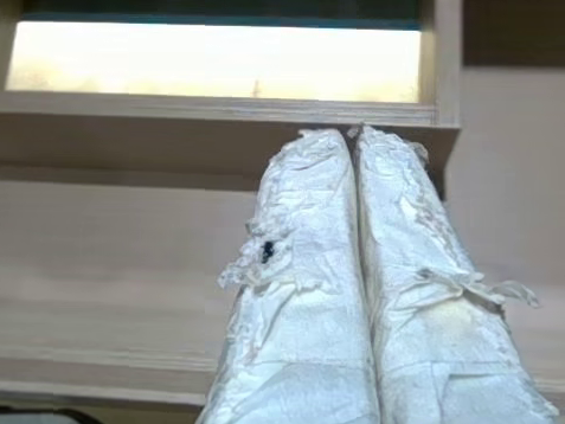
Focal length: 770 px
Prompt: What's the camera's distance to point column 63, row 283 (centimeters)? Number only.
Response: 59.4

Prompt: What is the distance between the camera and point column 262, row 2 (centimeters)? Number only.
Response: 67.7

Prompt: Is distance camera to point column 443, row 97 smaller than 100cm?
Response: yes

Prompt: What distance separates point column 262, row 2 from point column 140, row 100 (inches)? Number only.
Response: 8.1

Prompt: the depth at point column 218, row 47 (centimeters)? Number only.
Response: 66.8

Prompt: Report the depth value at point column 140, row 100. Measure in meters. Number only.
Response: 0.521

